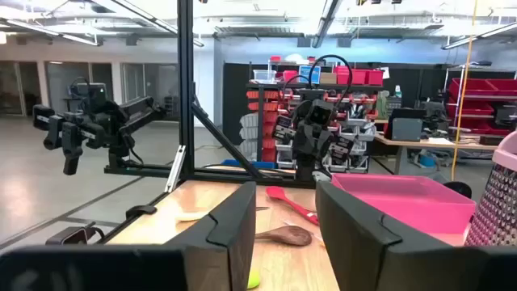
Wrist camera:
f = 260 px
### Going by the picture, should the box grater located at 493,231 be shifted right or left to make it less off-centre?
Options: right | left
left

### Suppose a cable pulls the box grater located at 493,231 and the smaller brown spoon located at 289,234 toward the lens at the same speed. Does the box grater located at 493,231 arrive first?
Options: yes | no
yes

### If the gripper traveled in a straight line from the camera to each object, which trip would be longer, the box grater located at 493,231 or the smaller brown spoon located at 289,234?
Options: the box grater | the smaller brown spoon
the smaller brown spoon

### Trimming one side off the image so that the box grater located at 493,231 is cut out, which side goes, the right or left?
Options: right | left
right

